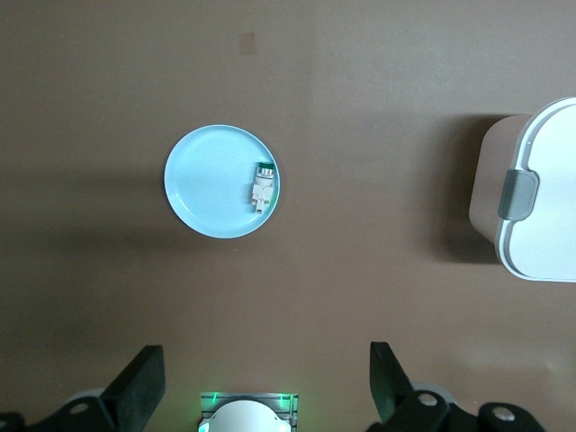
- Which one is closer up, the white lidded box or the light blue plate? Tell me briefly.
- That would be the white lidded box.
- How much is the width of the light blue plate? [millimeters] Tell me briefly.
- I'd put it at 185mm.
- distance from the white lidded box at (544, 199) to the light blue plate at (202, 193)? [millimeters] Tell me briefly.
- My estimate is 487mm.
